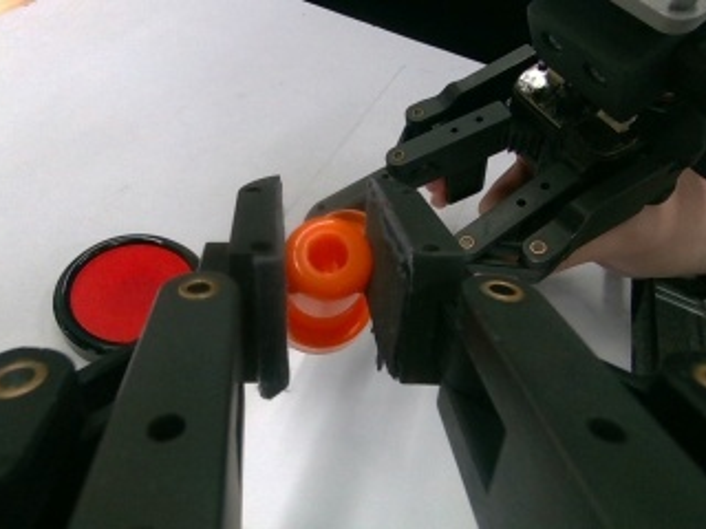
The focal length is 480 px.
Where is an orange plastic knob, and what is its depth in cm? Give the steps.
Pixel: (327, 254)
Edges: (329, 214), (329, 351)
Size in pixels = 351 - 214 = 137 px
True size ~ 3.0 cm
Distance = focal length * true size / size in pixels = 480 * 3.0 / 137 = 10.5 cm
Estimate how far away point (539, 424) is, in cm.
5.2
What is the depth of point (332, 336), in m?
0.106
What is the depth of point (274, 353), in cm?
8.5
